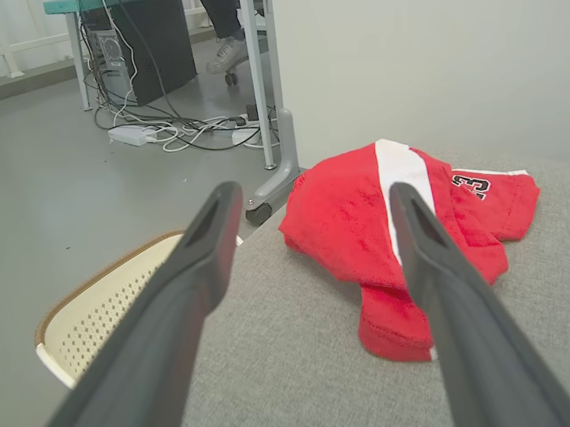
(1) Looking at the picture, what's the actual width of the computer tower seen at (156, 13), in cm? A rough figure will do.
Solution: Roughly 45cm.
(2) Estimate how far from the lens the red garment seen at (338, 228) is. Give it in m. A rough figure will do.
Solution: Roughly 0.28m.
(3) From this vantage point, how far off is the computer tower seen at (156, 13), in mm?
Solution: Roughly 1745mm.
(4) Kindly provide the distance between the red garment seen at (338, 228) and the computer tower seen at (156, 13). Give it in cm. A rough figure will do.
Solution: Roughly 183cm.
